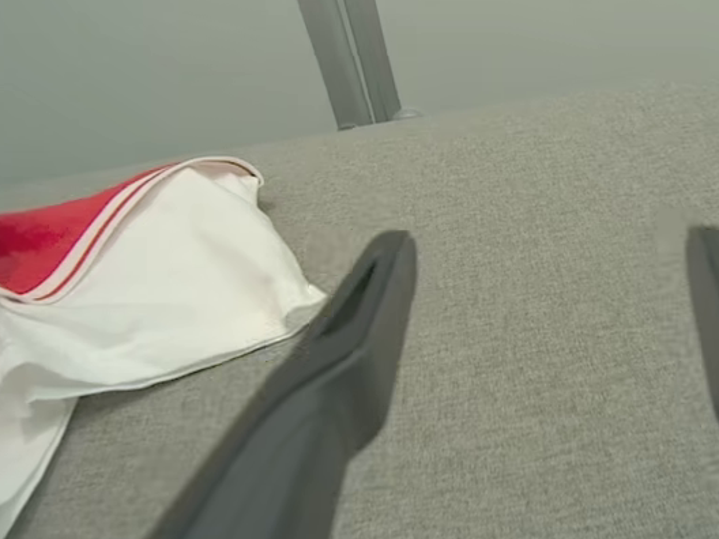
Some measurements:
How far does the camera sit from the spot at pixel (530, 151) in centimeters? Return JSON.
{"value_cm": 36.2}

I need to know: is the spot at pixel (672, 385) over 9 centimetres from the camera? Return JSON.
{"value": true}

Is it more than 58 centimetres from the camera to the spot at pixel (79, 387)? Return JSON.
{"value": false}

